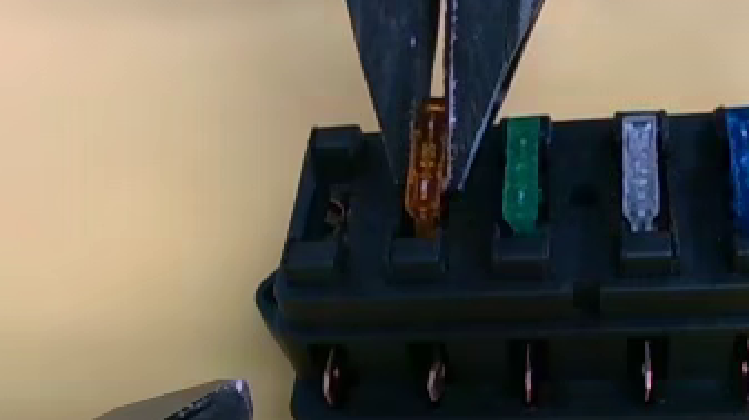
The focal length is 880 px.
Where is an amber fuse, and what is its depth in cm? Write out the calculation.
Location: (427, 192)
Edge pixels: (418, 234), (434, 99)
Size in the image = √((434 − 418)² + (234 − 99)²) = 136 px
True size ≈ 1.9 cm
Depth = focal length × true size ÷ size in the image = 880 × 1.9 ÷ 136 = 12.3 cm
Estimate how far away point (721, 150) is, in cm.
13.1
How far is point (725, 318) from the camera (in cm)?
12.2
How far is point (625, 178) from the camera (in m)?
0.12
